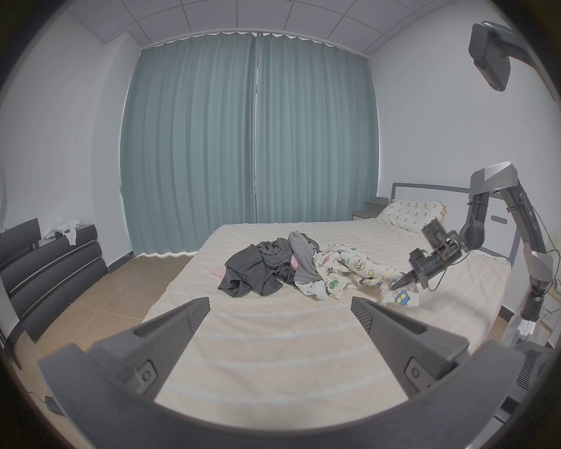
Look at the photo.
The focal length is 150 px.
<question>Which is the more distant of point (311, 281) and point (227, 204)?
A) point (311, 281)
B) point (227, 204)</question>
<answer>B)</answer>
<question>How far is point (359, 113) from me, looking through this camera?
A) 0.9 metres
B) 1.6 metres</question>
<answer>B)</answer>
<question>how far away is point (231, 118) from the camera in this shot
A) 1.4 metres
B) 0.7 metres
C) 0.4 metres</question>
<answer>A)</answer>
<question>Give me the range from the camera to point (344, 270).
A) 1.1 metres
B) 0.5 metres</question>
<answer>B)</answer>
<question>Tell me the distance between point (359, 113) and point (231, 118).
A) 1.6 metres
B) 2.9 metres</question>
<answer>A)</answer>
